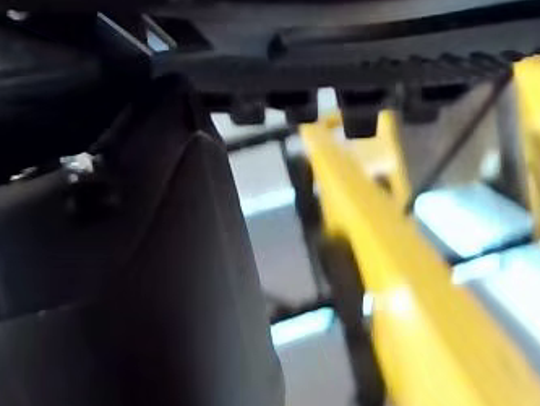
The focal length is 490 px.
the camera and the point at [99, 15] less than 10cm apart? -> yes
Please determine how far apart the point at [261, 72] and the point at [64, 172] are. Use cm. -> 3.6cm
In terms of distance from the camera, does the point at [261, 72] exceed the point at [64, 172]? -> yes
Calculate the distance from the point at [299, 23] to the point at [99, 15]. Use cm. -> 2.7cm
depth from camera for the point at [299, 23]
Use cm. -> 6.3cm
